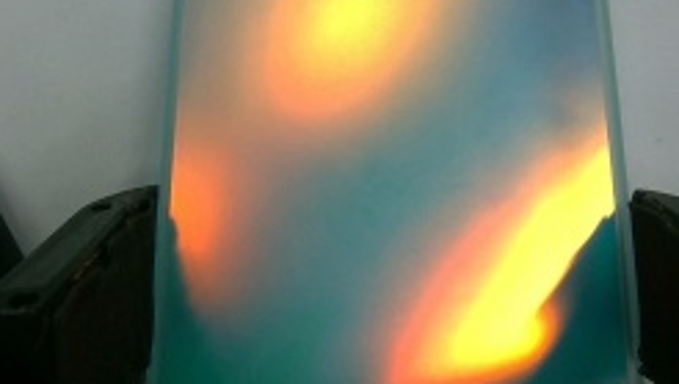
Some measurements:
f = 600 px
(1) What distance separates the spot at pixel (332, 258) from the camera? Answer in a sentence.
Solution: The distance between the lens and the spot at pixel (332, 258) is 9.0 cm.
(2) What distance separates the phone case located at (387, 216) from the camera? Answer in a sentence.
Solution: The distance between the lens and the phone case located at (387, 216) is 9.1 cm.
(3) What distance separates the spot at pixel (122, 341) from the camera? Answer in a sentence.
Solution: The distance between the lens and the spot at pixel (122, 341) is 7.7 cm.
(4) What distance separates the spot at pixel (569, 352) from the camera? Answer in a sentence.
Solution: The distance between the lens and the spot at pixel (569, 352) is 8.5 cm.
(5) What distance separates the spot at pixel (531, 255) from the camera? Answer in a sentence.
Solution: The distance between the lens and the spot at pixel (531, 255) is 8.8 cm.
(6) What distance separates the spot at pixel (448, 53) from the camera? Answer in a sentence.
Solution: The distance between the lens and the spot at pixel (448, 53) is 9.6 cm.
